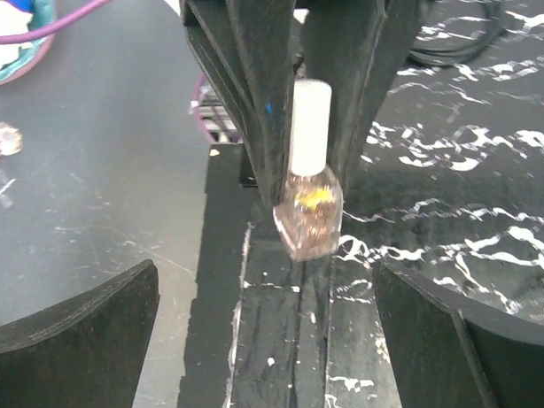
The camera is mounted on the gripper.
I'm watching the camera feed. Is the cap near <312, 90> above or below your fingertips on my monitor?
Above
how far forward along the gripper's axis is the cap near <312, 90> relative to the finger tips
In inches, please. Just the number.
1.4
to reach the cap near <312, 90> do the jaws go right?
Yes
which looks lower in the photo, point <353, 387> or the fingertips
Point <353, 387>
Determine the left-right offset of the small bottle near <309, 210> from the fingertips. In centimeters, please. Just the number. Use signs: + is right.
2.2
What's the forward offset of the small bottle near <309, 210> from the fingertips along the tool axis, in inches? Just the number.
0.4
